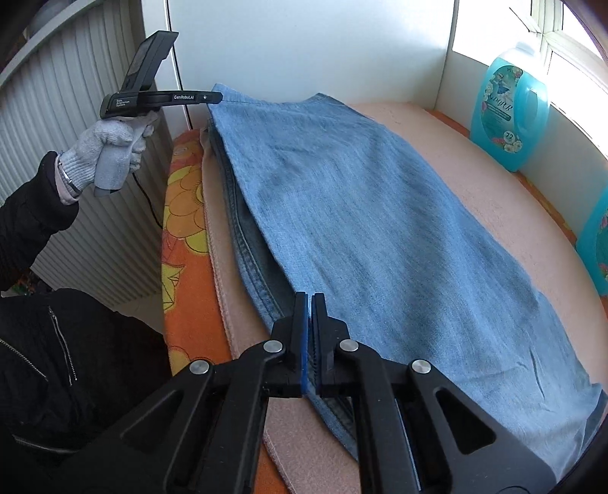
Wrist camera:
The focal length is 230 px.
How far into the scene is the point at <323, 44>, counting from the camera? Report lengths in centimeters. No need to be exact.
32 cm

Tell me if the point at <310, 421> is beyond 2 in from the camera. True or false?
True

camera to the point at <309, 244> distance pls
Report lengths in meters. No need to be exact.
0.18 m

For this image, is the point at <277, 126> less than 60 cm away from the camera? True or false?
True

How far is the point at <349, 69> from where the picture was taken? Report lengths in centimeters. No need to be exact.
38 cm

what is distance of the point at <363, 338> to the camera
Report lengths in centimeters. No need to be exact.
14 cm

